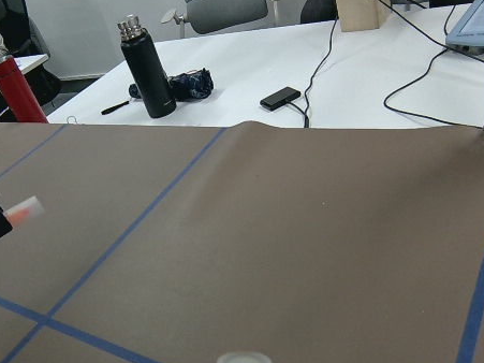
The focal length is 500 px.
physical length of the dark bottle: 224 mm
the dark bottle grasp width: 67 mm
